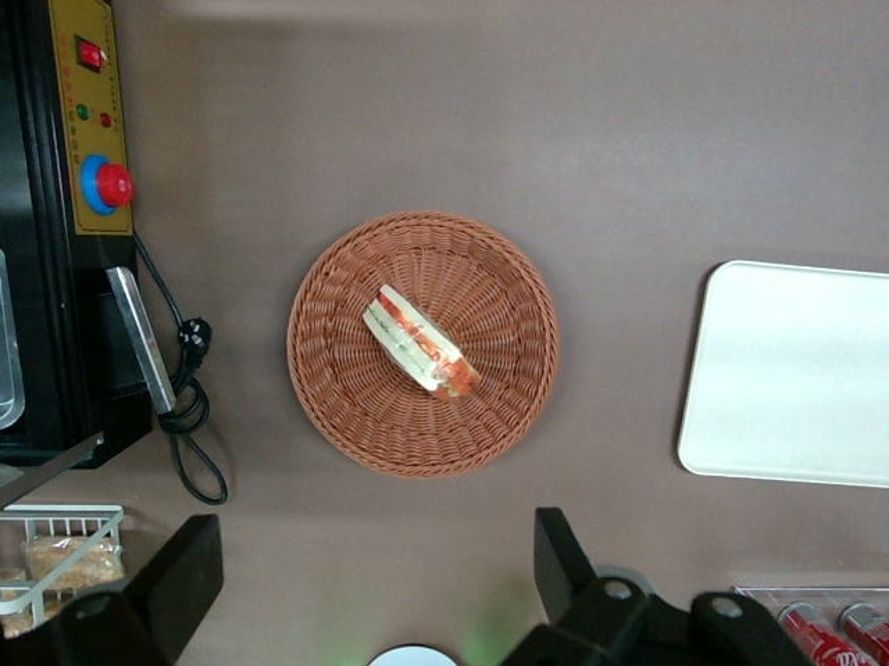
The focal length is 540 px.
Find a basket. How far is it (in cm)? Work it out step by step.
Pixel: (335, 403)
Edge pixels: (286, 344), (559, 344)
Apparent size = 559 − 286 = 273 px
True size ≈ 29.3 cm
Distance = focal length × true size ÷ apparent size = 540 × 29.3 ÷ 273 = 58.0 cm
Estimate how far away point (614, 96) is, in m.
0.592
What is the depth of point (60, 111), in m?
0.468
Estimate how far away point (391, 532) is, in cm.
68.2
